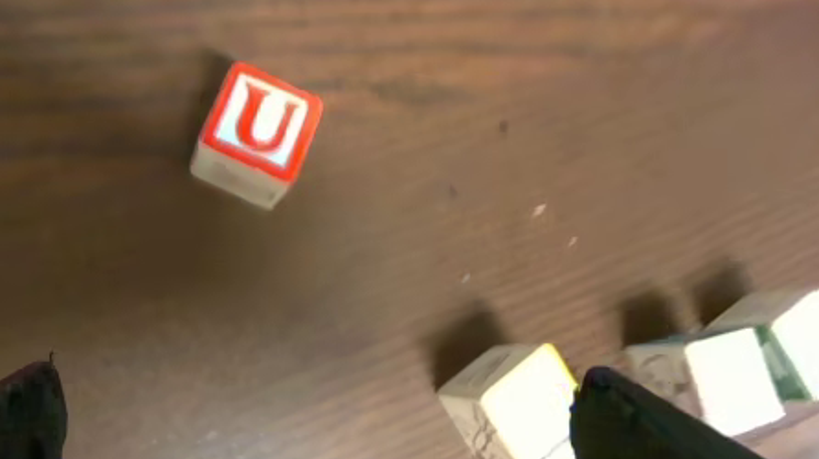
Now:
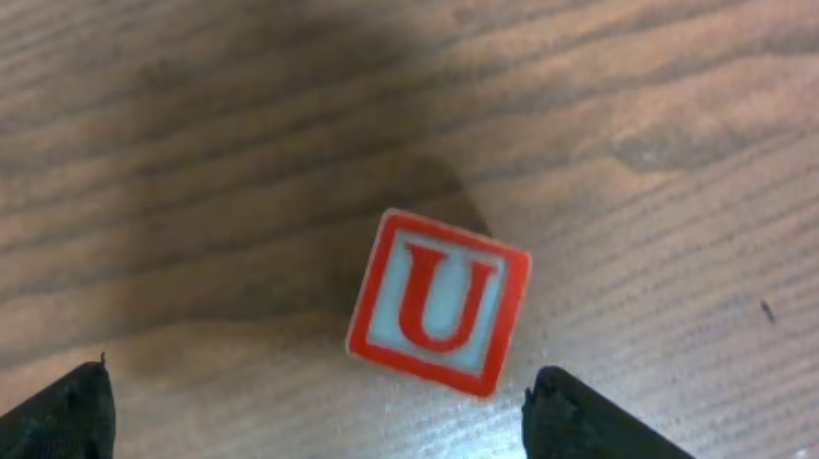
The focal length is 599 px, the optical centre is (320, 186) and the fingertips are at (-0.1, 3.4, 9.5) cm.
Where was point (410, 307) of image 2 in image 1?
[244, 121]
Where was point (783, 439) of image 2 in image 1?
[458, 268]
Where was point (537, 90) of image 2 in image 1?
[327, 43]
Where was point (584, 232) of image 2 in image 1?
[348, 130]
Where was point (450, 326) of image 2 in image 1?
[269, 136]
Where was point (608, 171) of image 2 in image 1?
[366, 98]
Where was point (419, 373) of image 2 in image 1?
[246, 162]
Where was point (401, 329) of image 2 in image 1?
[237, 134]
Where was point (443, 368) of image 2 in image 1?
[262, 160]
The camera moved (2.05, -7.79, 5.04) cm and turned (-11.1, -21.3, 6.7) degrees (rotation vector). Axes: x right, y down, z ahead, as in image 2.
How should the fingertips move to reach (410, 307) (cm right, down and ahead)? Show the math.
Same point in image 1: (244, 121)
Lens distortion: small
Without the rotation = (244, 121) rotated by (11.1, 21.3, -6.7) degrees = (457, -8)
Parallax in y = -8 - 307 = -315 px
Pixels from centre = -8 - 186 = -194 px
Depth = (focal length × move down - pixels from centre × move ahead) / parallax = (599 × (-7.79) - (-194) × 5.04) / (-315) = (-4666.21 - (-977.76)) / (-315) = -3688.45 / (-315) = 11.7 cm
Right of the camera = (x - centre x) × depth / focal length = (410 - 320) × 11.7 / 599 = 1.8 cm
Down from the camera = (y - centre y) × depth / focal length = (307 - 186) × 11.7 / 599 = 2.4 cm
From the fingertips = (right, down, depth) - fingertips = (1.8, 2.4, 11.7) - (-0.1, 3.4, 9.5) = (1.9, -1.0, 2.2) cm
Between the fingers? no
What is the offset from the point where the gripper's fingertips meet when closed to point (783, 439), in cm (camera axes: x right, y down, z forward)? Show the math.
Same point in image 1: (458, 268)
Lens distortion: small
Without the rotation = (458, 268) rotated by (11.1, 21.3, -6.7) degrees = (730, 120)
Parallax in y = 120 - 439 = -319 px
Pixels from centre = 120 - 186 = -66 px
Depth = (focal length × move down - pixels from centre × move ahead) / parallax = (599 × (-7.79) - (-66) × 5.04) / (-319) = (-4666.21 - (-332.64)) / (-319) = -4333.57 / (-319) = 13.6 cm
Right of the camera ≈ 10.7 cm
Down from the camera ≈ 5.8 cm
From the fingertips = (right, down, depth) - fingertips = (10.7, 5.8, 13.6) - (-0.1, 3.4, 9.5) = (10.8, 2.4, 4.1) cm
Between the fingers? no
